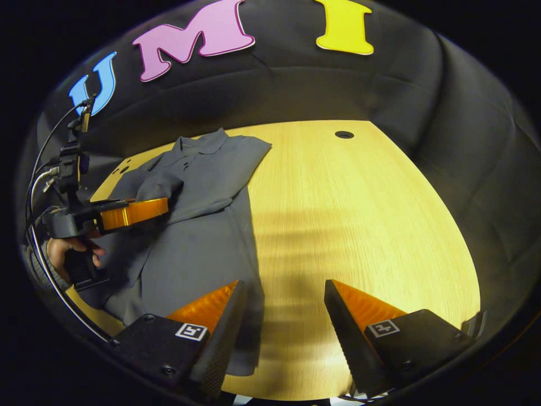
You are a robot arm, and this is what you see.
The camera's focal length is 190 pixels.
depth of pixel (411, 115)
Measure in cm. Estimated at 41.3 cm.
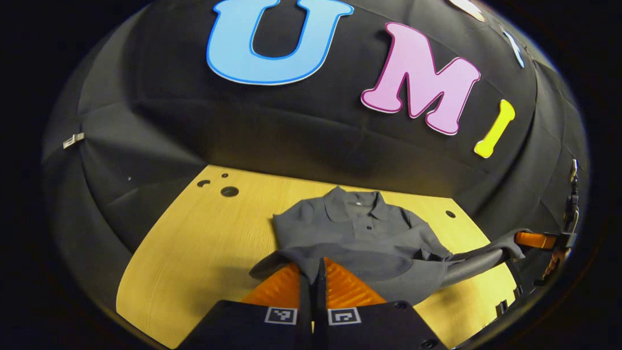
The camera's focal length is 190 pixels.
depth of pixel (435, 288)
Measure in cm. Estimated at 13.7 cm.
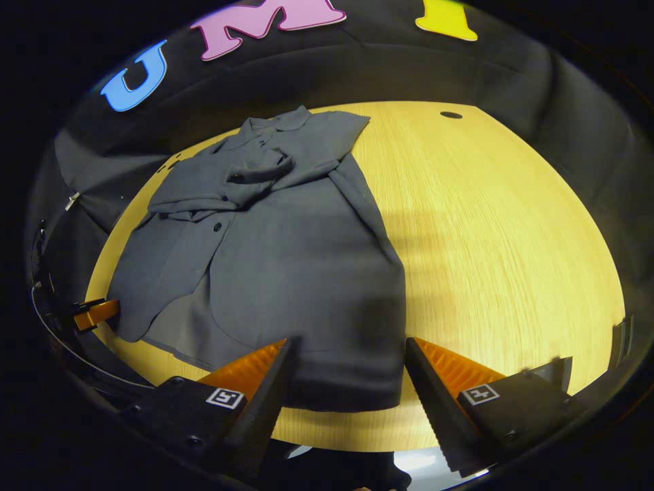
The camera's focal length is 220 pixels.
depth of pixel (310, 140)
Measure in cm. Estimated at 34.4 cm.
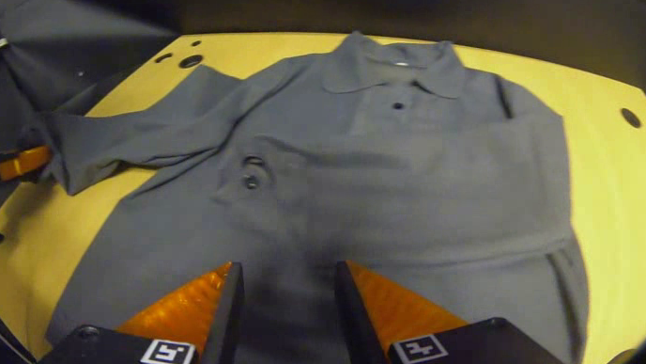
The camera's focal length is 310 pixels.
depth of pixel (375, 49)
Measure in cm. Estimated at 43.7 cm.
